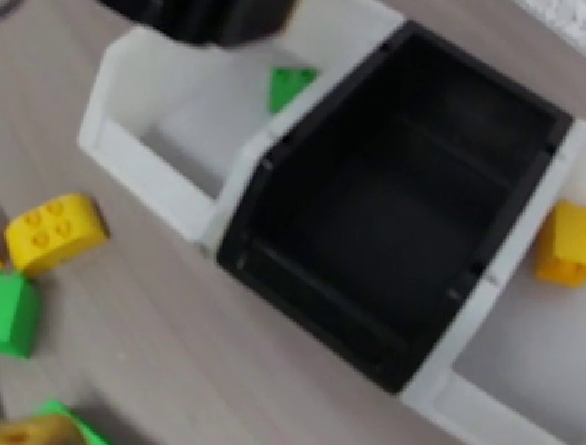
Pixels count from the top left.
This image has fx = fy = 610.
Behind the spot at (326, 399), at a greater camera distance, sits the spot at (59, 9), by 5.9 inches.
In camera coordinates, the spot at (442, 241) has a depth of 14.2 inches.
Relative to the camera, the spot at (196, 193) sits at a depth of 12.7 inches.
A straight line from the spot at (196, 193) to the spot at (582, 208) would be 9.0 inches long.
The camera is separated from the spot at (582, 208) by 13.3 inches.
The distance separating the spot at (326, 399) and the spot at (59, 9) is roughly 15.1 inches.
